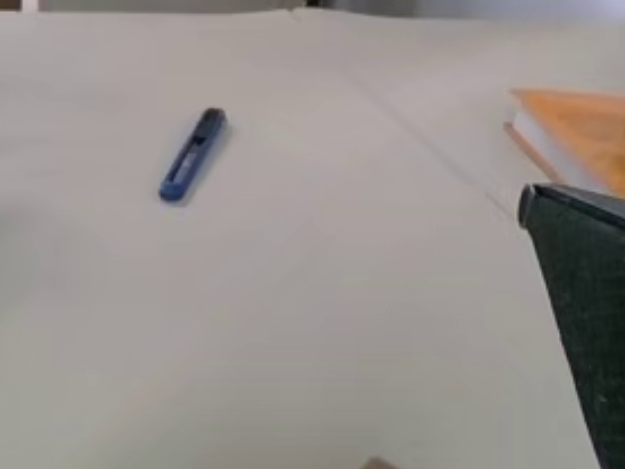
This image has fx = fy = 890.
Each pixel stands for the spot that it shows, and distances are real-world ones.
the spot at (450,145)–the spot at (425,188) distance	7.8 cm.
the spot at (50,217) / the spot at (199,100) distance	19.3 cm.
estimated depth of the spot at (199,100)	60.7 cm.
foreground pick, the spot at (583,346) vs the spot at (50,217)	The spot at (583,346).
